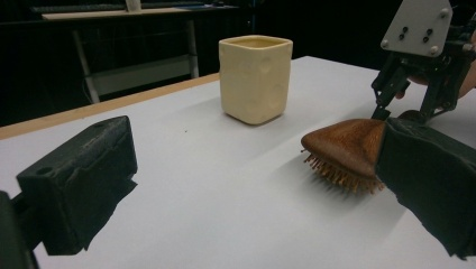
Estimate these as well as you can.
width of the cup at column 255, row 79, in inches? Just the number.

3.8

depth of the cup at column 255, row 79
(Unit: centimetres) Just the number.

31.0

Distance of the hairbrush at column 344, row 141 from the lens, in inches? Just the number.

9.2

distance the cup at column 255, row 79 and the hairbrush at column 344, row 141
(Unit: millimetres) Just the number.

135

